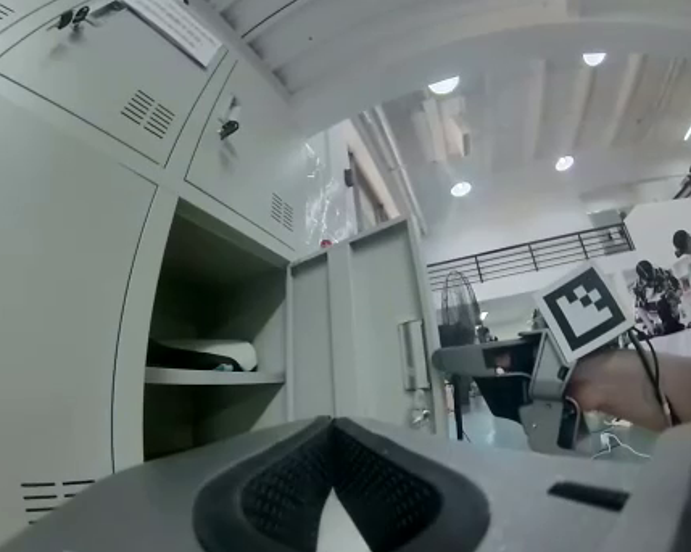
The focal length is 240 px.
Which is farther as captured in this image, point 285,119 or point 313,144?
point 313,144

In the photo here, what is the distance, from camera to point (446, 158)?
500.1 centimetres

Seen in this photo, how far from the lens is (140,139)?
227mm

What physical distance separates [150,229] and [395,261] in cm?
34.2

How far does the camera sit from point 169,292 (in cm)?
52.0

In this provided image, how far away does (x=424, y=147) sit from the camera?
4.746m

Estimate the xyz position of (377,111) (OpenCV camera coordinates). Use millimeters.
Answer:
(597, -2956, 3977)

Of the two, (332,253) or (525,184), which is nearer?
(332,253)

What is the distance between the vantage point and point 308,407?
37.1 cm

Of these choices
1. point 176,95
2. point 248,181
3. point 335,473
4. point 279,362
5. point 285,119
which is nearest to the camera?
point 335,473

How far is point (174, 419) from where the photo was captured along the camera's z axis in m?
0.468

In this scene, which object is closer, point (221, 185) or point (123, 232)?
point (123, 232)

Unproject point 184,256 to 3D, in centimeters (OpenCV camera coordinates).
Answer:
(-29.9, -4.1, 40.2)

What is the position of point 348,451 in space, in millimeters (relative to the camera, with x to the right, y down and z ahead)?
(2, 73, 86)

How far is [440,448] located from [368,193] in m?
5.207

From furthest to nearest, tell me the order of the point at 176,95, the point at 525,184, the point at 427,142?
1. the point at 525,184
2. the point at 427,142
3. the point at 176,95

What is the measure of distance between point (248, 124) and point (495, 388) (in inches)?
23.59

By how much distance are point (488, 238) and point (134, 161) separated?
7181 mm

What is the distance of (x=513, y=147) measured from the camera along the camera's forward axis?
4499mm

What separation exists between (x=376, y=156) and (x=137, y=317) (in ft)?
16.378

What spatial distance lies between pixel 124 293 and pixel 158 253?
2.45 inches

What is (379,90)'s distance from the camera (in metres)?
1.310

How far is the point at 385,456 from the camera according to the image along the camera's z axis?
0.069m
